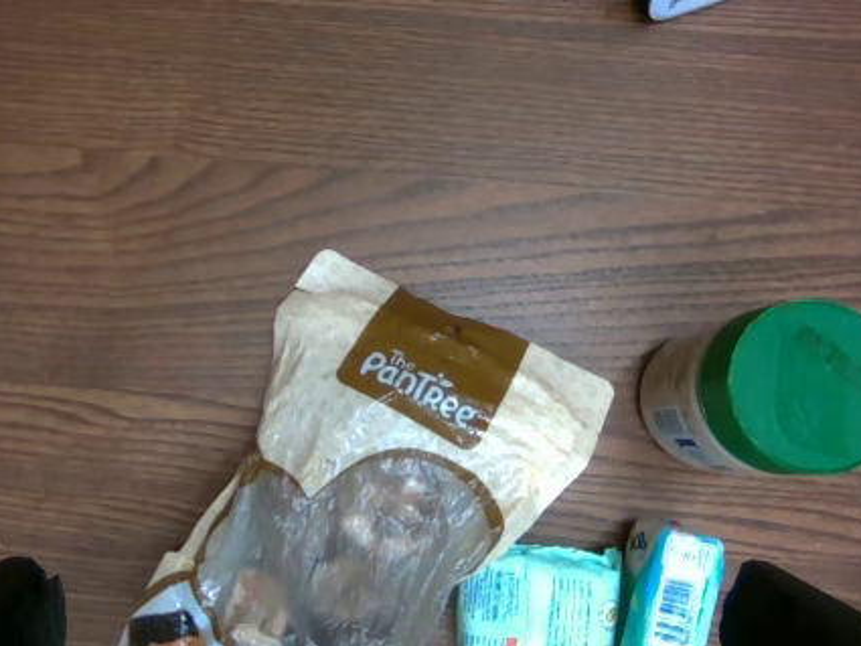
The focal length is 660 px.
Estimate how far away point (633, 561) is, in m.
0.291
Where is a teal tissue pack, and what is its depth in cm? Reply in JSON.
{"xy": [673, 557], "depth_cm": 26.8}
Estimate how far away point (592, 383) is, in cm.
30.3
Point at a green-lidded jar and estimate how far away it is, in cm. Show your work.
Pixel: (770, 393)
Opposite edges: (772, 306), (772, 472)
Span in the image = 472 - 306 = 166 px
Actual span ≈ 6.2 cm
Depth = focal length · actual span / span in the image = 660 · 6.2 / 166 = 24.7 cm
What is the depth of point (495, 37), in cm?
34.8
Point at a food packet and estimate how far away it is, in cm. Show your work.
Pixel: (537, 600)
Opposite edges: (460, 636), (614, 636)
Span in the image = 614 - 460 = 154 px
Actual span ≈ 6.6 cm
Depth = focal length · actual span / span in the image = 660 · 6.6 / 154 = 28.3 cm
